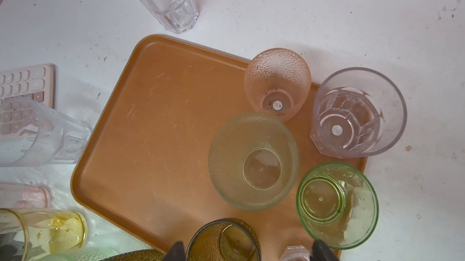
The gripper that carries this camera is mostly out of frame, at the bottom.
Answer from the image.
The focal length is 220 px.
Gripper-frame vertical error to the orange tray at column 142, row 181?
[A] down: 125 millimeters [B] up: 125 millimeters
[A] down: 125 millimeters
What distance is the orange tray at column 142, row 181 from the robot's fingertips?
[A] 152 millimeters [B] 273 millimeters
[B] 273 millimeters
